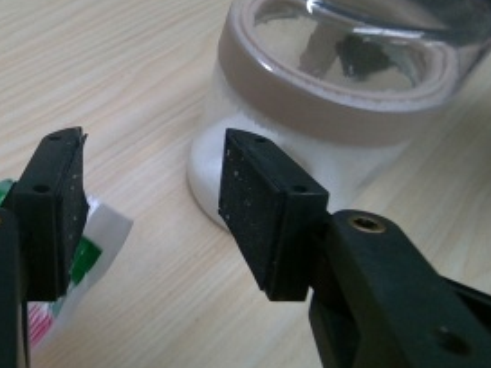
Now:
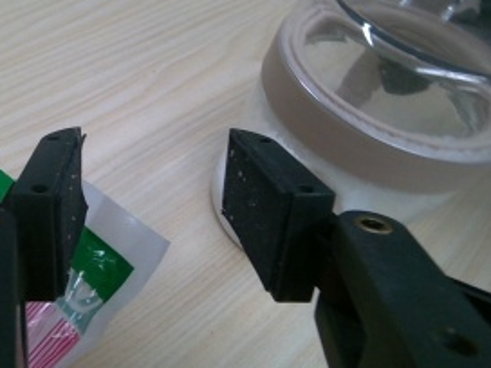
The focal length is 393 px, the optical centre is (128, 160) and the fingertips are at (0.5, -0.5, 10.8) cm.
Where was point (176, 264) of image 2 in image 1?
[159, 255]
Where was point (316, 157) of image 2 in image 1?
[274, 124]
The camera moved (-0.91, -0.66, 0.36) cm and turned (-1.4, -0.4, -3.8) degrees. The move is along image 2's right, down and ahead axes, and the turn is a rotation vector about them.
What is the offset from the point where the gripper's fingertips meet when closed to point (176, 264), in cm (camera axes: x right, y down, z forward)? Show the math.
Same point in image 1: (159, 255)
Lens distortion: small
Corrected for the turn = (159, 255) rotated by (1.4, 0.4, 3.8) degrees = (156, 247)
Disparity in x = 156 - 176 = -20 px
Pixels from centre = 156 - 128 = 28 px
Depth = (focal length × move right - pixels from centre × move ahead) / disparity = (393 × (-0.91) - 28 × 0.36) / (-20) = (-357.63 - 10.08) / (-20) = -367.71 / (-20) = 18.4 cm
Right of the camera = (x - centre x) × depth / focal length = (176 - 128) × 18.4 / 393 = 2.2 cm
Down from the camera = (y - centre y) × depth / focal length = (264 - 160) × 18.4 / 393 = 4.9 cm
From the fingertips = (right, down, depth) - fingertips = (2.2, 4.9, 18.4) - (0.5, -0.5, 10.8) = (1.7, 5.4, 7.6) cm
Would closing now pinch that exact spot? no
